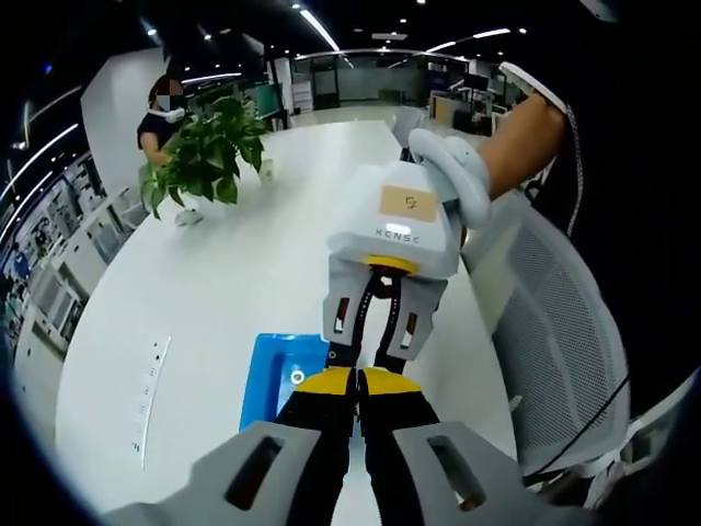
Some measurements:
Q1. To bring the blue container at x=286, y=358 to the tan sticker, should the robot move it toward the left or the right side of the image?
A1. right

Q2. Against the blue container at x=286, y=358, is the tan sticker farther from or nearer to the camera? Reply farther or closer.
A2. closer

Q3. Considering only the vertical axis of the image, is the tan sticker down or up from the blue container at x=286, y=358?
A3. up

